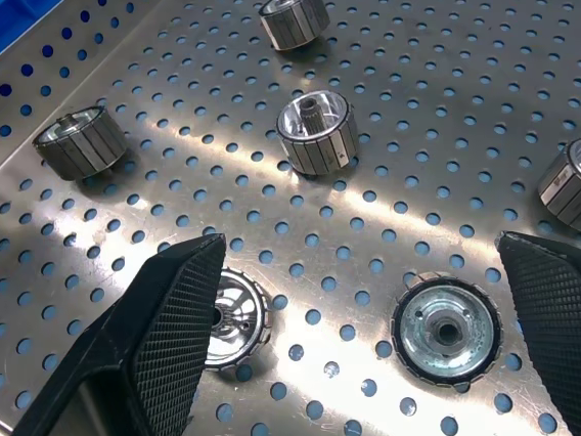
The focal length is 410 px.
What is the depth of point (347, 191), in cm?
20.6
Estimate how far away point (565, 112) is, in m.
0.221
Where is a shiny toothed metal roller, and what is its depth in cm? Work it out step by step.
Position in the image: (295, 16)
Edge pixels: (265, 27), (325, 6)
Size in the image = sqrt((325 - 265)^2 + (27 - 6)^2) = 64 px
Physical size ≈ 3.8 cm
Distance from the camera = focal length * physical size / size in the image = 410 * 3.8 / 64 = 24.3 cm
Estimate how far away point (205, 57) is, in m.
0.264
